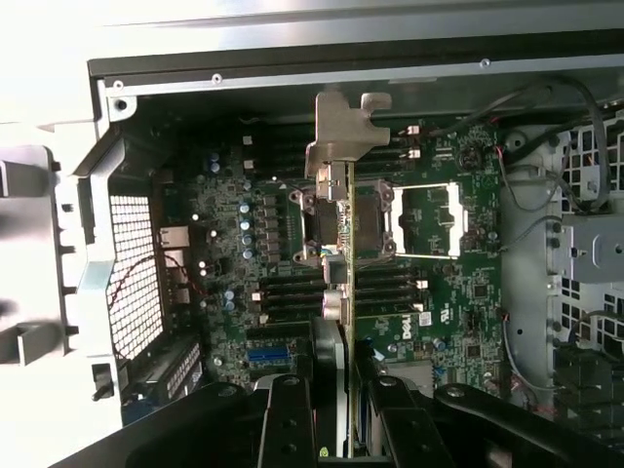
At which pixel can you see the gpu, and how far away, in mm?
(346, 136), 130 mm

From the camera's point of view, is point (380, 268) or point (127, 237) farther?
point (380, 268)

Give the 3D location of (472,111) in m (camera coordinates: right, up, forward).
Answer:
(0.141, 0.111, 0.333)

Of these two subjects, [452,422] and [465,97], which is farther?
[465,97]

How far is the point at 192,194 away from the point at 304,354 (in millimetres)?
248

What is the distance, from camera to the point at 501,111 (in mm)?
305

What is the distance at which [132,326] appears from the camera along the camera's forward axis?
263 mm

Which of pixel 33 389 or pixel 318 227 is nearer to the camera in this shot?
pixel 318 227

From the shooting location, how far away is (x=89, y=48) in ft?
0.618

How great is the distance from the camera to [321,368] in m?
0.133

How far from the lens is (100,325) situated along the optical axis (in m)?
0.203

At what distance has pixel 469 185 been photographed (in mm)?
350

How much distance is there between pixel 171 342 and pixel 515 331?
32.6 centimetres

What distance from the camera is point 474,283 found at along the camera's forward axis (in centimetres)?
36.0

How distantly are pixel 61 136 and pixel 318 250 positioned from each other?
0.213 meters

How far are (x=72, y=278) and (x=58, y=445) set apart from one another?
17.1 centimetres

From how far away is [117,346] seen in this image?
0.238m

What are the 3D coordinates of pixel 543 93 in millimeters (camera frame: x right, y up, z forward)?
(159, 100, 260)
